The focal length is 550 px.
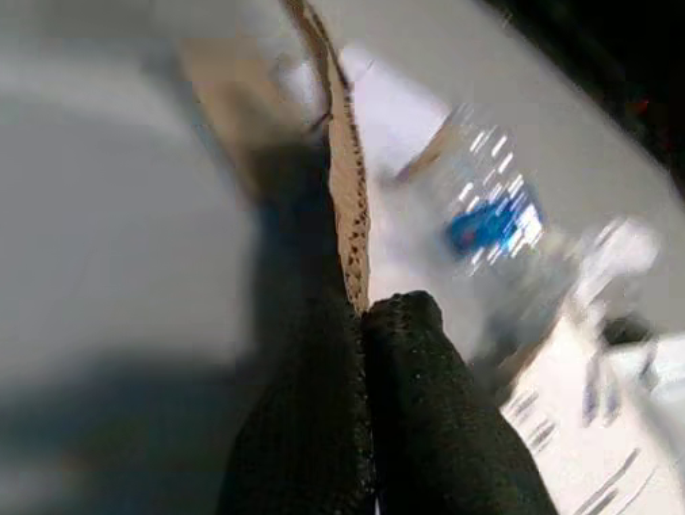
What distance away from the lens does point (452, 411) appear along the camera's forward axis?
0.07 meters

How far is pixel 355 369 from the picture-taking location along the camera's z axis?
0.07m

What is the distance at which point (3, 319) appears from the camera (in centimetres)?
13.0

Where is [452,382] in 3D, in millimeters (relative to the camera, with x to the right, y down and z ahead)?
(14, 16, 69)

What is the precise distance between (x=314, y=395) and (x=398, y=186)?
0.747ft

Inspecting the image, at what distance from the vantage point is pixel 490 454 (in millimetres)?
60

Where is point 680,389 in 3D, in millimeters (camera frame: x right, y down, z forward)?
(227, 89, 374)

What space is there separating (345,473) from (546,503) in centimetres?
2.2

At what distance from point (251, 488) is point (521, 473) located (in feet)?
0.10

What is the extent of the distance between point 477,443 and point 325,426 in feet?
0.06

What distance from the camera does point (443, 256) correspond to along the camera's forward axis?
29.4 cm

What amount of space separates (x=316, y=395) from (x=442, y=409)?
0.01 m

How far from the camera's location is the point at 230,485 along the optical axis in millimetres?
60

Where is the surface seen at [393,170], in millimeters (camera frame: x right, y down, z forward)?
(25, -44, 279)

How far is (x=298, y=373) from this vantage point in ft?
0.22

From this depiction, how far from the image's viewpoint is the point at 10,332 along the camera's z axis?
5.07 inches

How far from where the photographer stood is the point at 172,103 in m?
0.22

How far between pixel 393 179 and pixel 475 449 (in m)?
0.23
